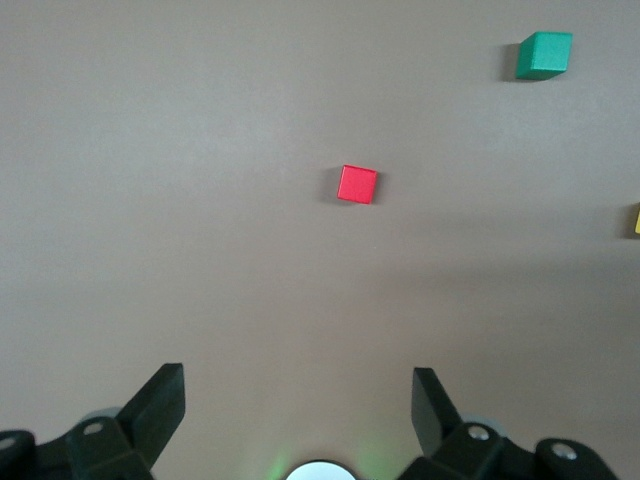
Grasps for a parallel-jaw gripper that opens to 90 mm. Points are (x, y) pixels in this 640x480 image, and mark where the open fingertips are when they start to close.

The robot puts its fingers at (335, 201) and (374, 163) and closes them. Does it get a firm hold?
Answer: Yes

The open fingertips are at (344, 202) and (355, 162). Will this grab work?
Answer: Yes

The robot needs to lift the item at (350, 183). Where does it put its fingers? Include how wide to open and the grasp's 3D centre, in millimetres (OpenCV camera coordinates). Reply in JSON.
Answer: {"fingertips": [[333, 180], [379, 188]], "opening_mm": 72, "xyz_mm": [52, -93, 600]}

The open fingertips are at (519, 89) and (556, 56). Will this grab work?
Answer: No

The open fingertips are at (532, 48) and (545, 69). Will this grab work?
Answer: No

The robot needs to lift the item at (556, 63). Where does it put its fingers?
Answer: [[522, 34], [555, 82]]

